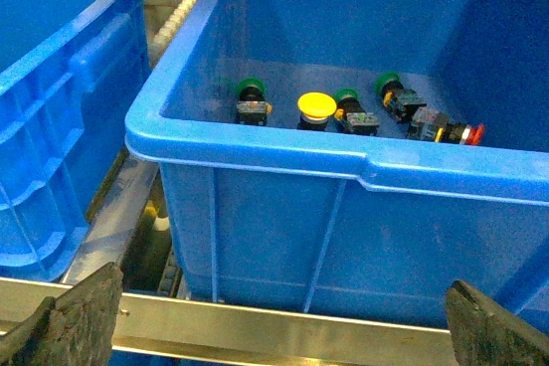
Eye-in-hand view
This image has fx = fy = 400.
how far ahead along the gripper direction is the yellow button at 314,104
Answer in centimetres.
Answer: about 33.4 centimetres
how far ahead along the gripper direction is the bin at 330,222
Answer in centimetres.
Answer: about 10.1 centimetres
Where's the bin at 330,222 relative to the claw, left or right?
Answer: right
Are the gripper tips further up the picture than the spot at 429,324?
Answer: yes
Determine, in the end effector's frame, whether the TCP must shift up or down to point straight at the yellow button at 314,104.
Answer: down
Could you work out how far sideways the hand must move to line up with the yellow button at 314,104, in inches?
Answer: right by 2.5 inches
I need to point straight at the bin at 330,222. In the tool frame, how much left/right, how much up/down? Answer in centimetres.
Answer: right by 3.7 centimetres, then down by 5.1 centimetres
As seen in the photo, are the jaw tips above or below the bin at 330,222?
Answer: below
